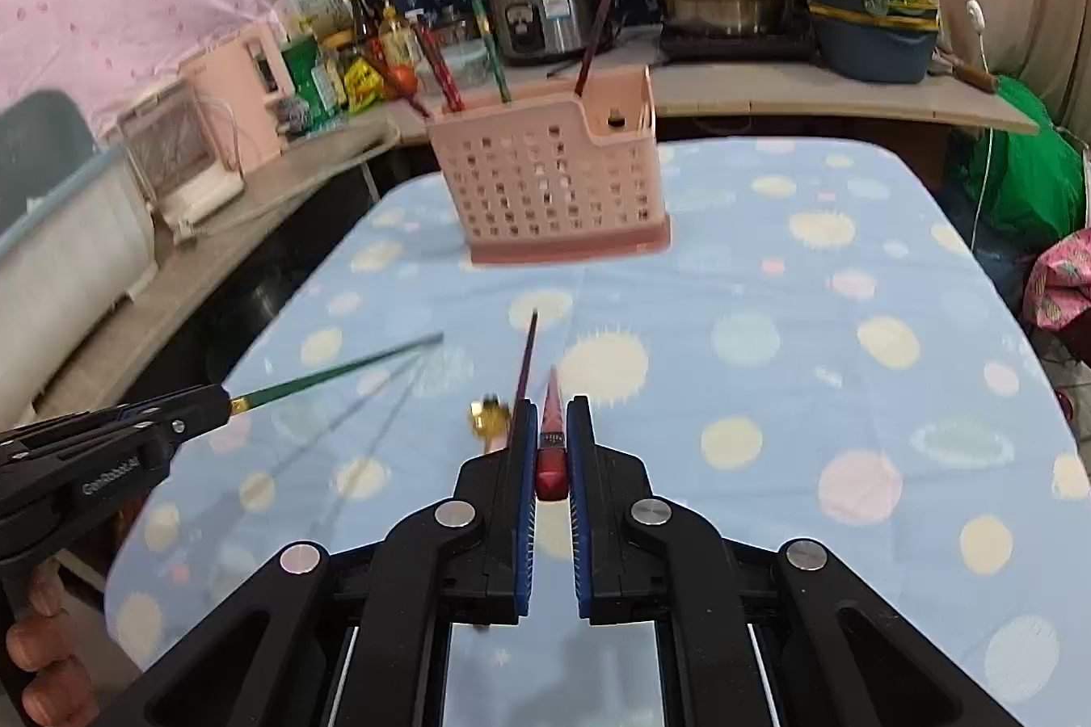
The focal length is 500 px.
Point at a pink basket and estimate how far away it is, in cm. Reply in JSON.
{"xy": [552, 174], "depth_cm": 39.7}
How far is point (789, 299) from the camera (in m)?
0.340
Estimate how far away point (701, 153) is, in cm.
57.0
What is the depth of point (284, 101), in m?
0.829
